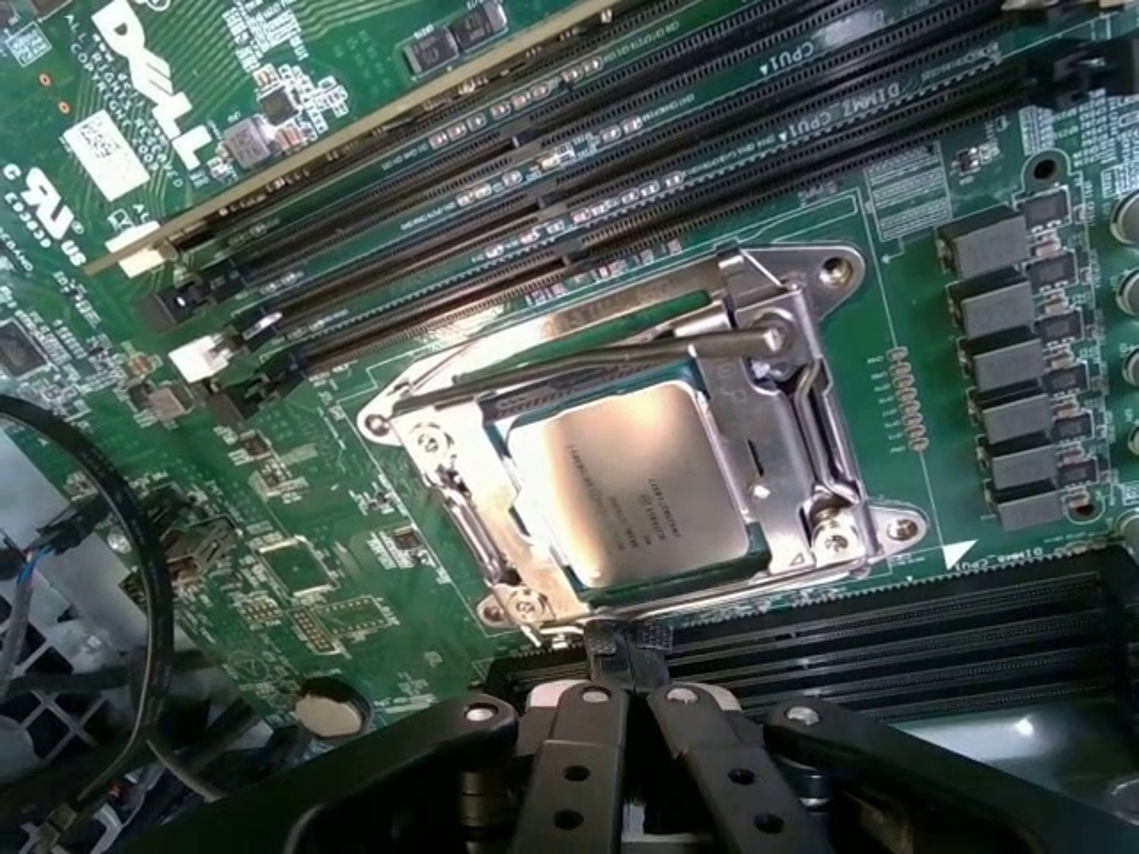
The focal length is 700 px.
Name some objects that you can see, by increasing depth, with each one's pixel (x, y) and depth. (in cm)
- black memory slot: [899, 50]; 10.0 cm
- black memory slot: [723, 34]; 10.2 cm
- black memory slot: [901, 130]; 10.4 cm
- metal CPU socket bracket: [755, 354]; 12.2 cm
- black memory slot: [317, 233]; 12.8 cm
- silver CPU processor: [702, 459]; 13.2 cm
- green computer motherboard: [438, 338]; 13.7 cm
- black cable: [125, 506]; 15.0 cm
- black cable: [111, 676]; 23.8 cm

